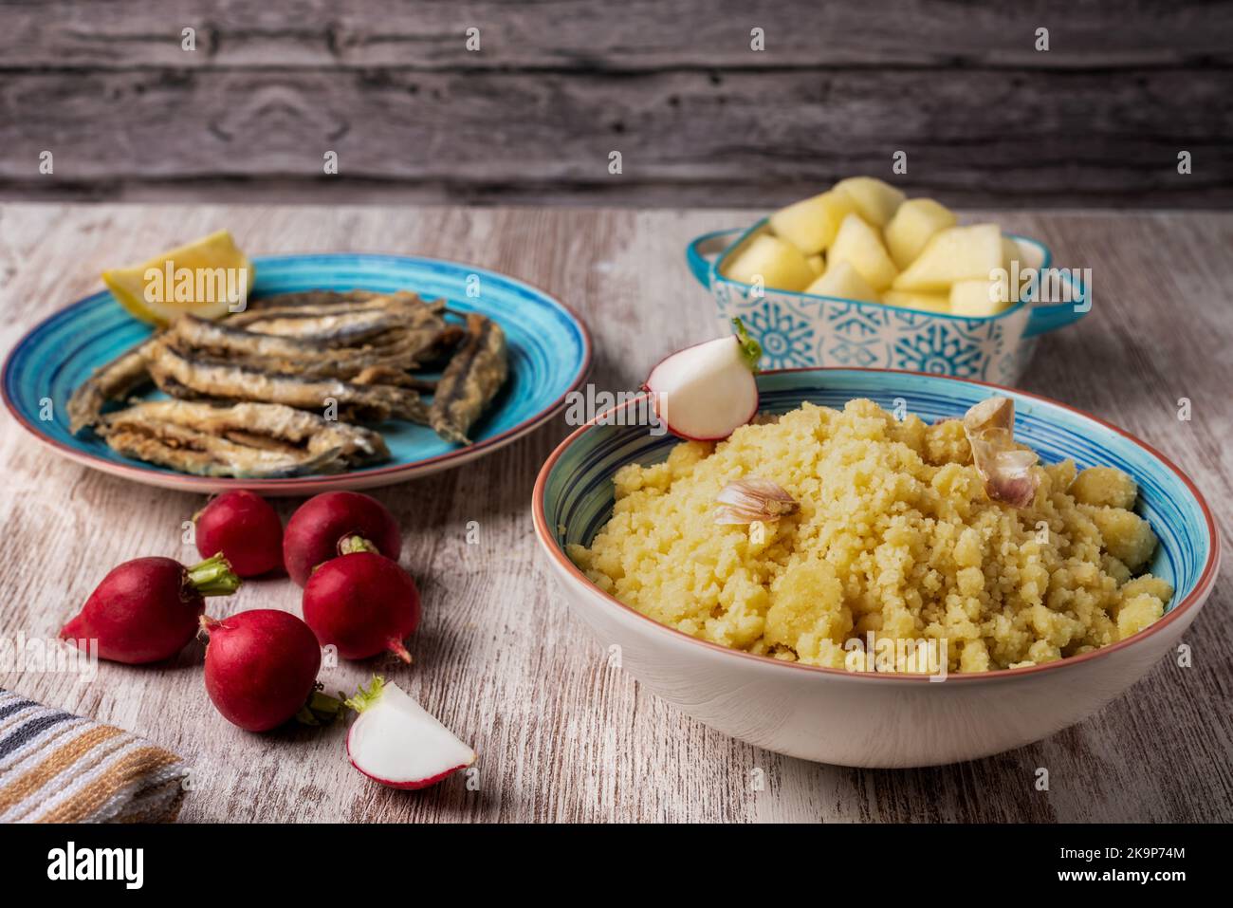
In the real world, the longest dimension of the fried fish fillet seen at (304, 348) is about 10.8 cm.
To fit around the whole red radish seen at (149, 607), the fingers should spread 3.1 cm.
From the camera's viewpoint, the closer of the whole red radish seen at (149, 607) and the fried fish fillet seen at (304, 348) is the whole red radish.
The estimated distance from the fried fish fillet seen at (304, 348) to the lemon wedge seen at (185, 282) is 8.5 cm.
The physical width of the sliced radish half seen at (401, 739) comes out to 2.4 cm.
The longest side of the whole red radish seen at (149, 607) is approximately 5.4 cm.
